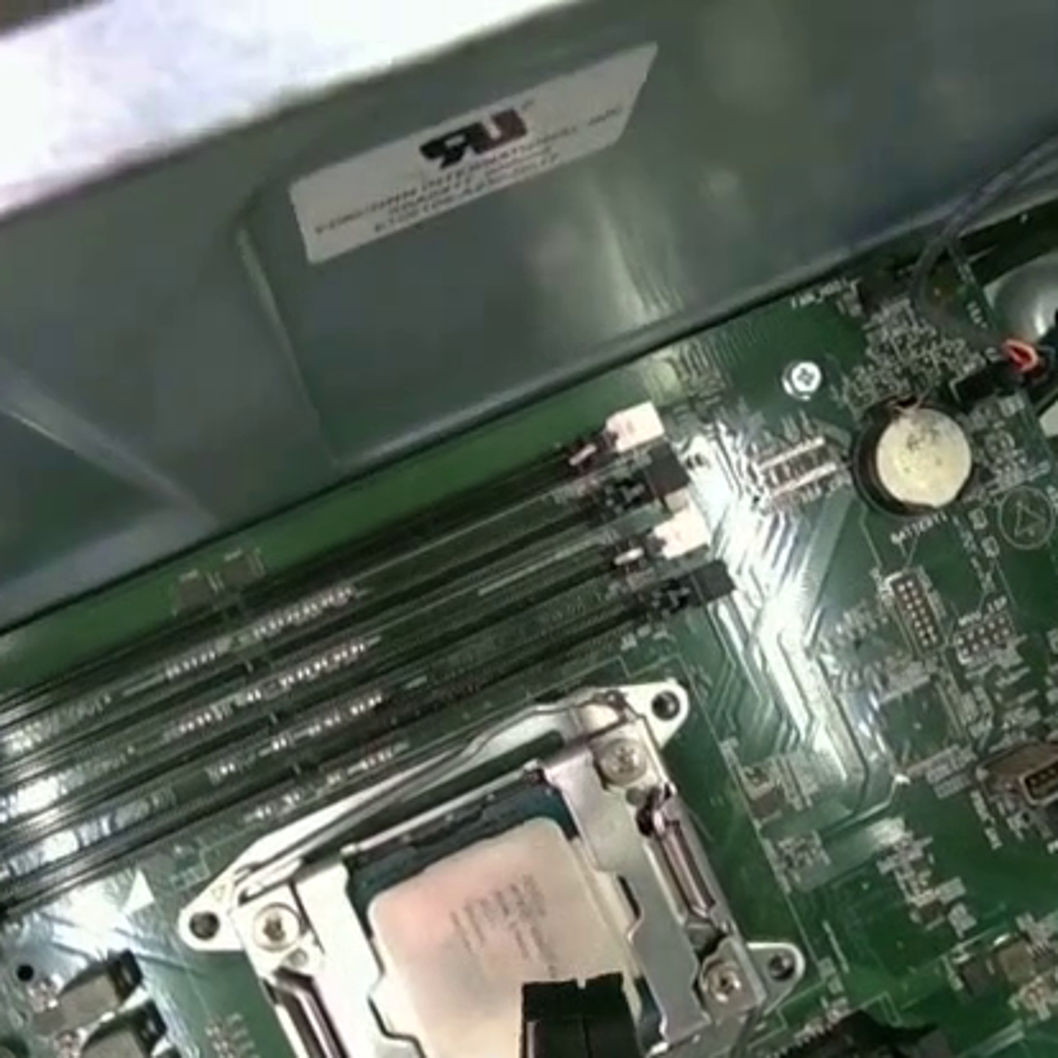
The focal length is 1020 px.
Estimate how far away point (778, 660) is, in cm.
19.8
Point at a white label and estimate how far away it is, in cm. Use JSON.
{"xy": [379, 192], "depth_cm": 8.0}
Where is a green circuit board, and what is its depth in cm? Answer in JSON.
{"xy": [885, 650], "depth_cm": 20.1}
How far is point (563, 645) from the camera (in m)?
0.191
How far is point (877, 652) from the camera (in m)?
0.201
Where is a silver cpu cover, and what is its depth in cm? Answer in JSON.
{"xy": [532, 854], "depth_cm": 18.3}
